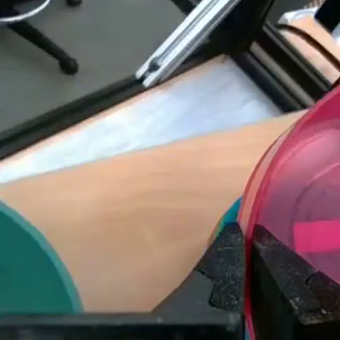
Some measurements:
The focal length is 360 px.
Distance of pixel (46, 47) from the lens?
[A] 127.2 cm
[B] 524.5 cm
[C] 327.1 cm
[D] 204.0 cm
[A]
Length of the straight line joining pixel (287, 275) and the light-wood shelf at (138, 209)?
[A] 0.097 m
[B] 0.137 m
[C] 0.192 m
[C]
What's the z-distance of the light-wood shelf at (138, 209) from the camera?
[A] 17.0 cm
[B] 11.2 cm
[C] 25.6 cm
[C]
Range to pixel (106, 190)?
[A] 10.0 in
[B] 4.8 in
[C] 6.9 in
[A]
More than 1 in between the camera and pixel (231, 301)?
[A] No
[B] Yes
[B]
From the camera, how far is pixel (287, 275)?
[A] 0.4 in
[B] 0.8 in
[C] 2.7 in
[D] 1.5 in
[C]
